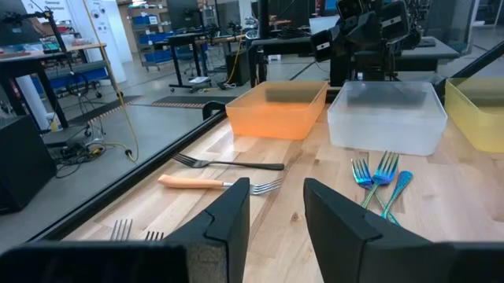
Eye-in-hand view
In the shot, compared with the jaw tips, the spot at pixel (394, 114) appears higher.
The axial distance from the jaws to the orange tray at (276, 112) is 0.405 meters.
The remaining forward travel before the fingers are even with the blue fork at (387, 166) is 0.272 meters.
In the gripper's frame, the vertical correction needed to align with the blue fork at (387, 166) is 0.116 meters down.
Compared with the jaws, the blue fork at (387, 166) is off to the right.
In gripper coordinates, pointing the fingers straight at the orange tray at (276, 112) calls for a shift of 0.032 meters to the right and 0.061 meters down.
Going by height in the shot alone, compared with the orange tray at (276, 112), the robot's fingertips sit lower.
